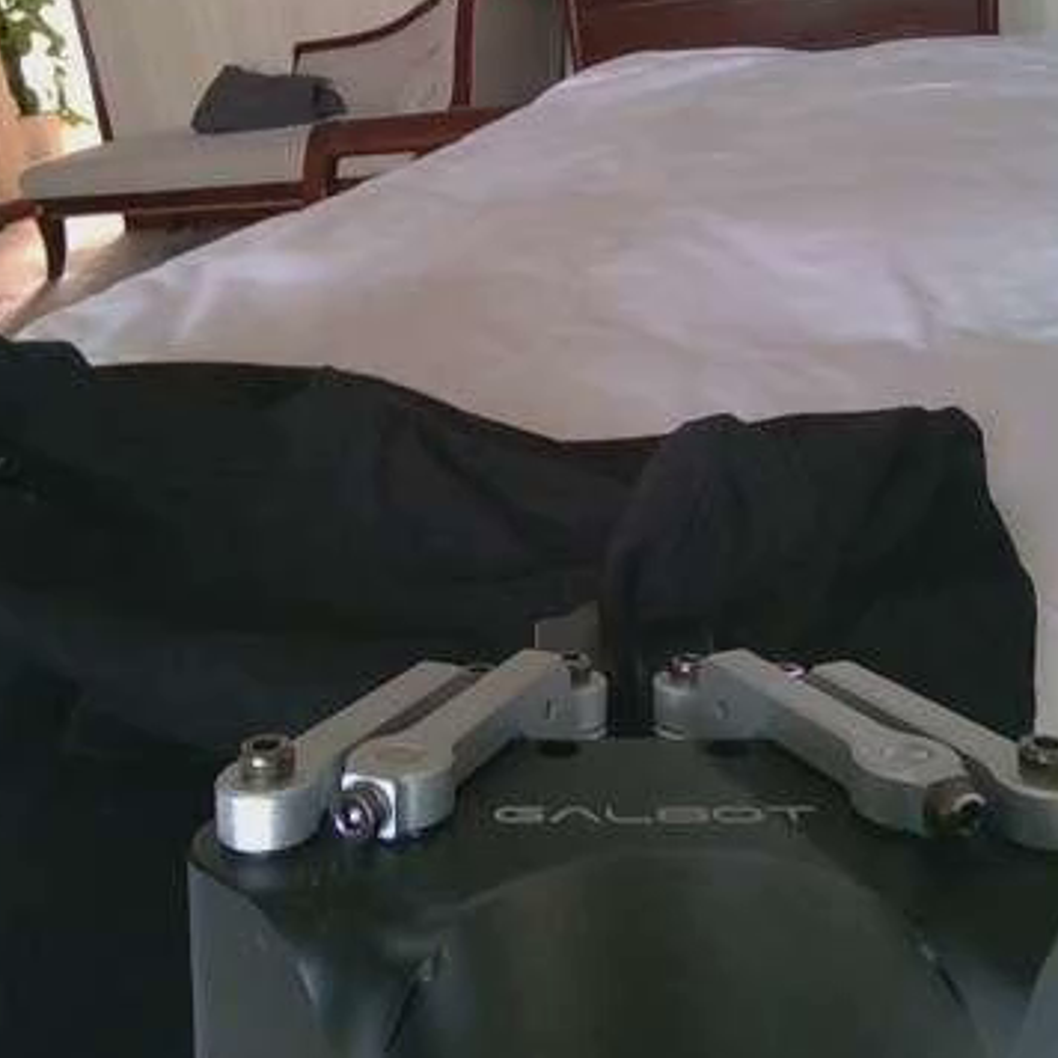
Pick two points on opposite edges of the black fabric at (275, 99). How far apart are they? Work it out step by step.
Real size ~ 45.5 cm
Endpoints: (203, 99), (340, 99)
Size in the image = 340 - 203 = 137 px
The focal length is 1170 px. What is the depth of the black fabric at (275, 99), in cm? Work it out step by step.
Depth = focal length * real size / size in the image = 1170 * 45.5 / 137 = 388.6 cm
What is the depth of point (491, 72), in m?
3.256
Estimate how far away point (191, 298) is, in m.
0.761
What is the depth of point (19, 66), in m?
5.221
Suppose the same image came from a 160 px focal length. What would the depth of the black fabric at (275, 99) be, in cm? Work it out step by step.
Depth = focal length * real size / size in the image = 160 * 45.5 / 137 = 53.1 cm
